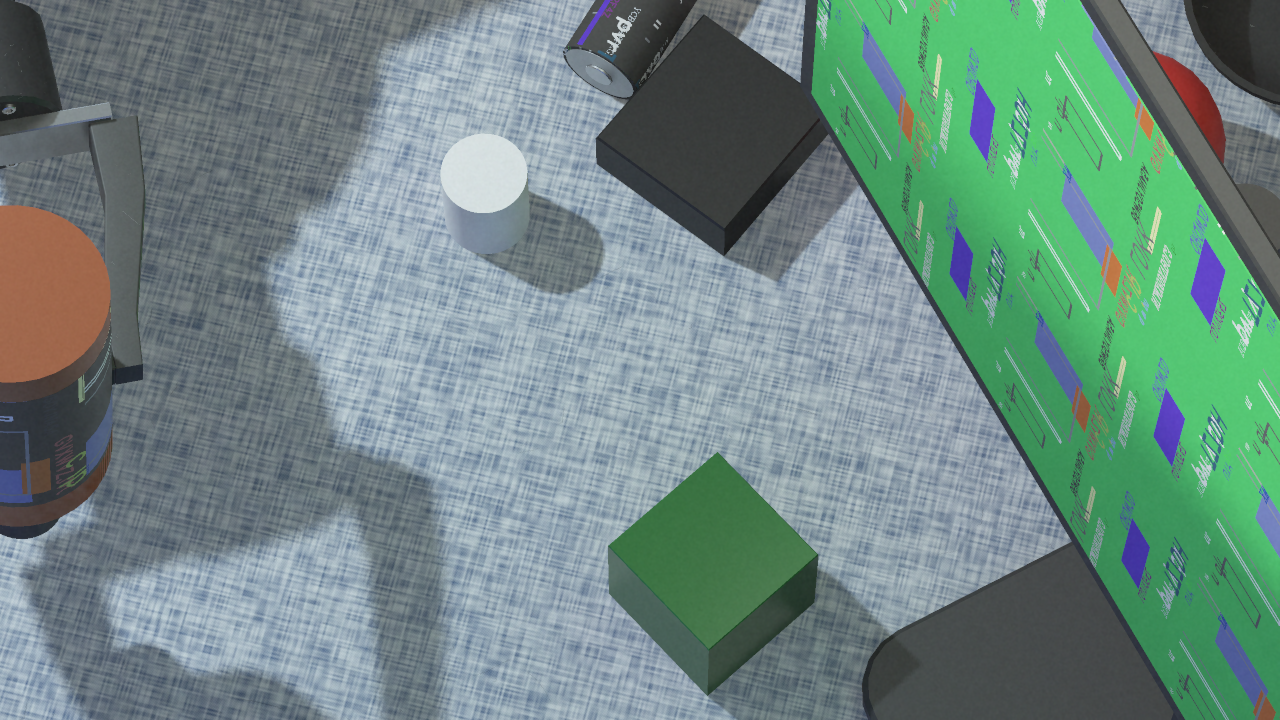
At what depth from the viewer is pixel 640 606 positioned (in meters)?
1.840

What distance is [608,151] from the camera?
1910 mm

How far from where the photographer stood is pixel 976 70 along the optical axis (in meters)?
1.617

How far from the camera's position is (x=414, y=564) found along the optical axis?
6.140 ft

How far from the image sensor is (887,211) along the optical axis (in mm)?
1815

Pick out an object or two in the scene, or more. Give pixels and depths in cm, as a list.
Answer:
- cylinder [485, 193]: 188.4 cm
- block [712, 573]: 181.3 cm

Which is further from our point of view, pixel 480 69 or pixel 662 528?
pixel 480 69

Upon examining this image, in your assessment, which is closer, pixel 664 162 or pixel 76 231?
pixel 76 231

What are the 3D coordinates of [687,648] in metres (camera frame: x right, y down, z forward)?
(0.017, 0.104, 1.826)

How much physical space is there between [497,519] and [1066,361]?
28.4 centimetres

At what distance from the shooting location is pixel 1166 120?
145.5 centimetres

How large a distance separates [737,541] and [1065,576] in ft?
0.423

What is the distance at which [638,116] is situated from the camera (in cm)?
191.0

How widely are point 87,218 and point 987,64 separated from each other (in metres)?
0.456

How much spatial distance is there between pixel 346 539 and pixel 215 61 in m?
0.203

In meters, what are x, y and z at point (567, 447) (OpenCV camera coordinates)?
(-0.027, 0.033, 1.888)

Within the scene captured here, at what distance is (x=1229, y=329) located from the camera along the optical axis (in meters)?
1.489
